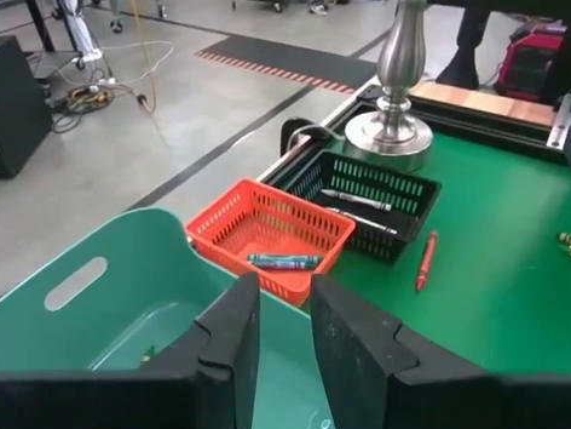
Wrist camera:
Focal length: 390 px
If the red crayon at (425, 257) were knocked directly away from the blue crayon at (281, 263), would it slide toward the right or left edge of the picture?

right

If a divider were set up midway between the red crayon at (425, 257) and the blue crayon at (281, 263), which compartment would the blue crayon at (281, 263) end up in, from the camera's view: right or left?

left

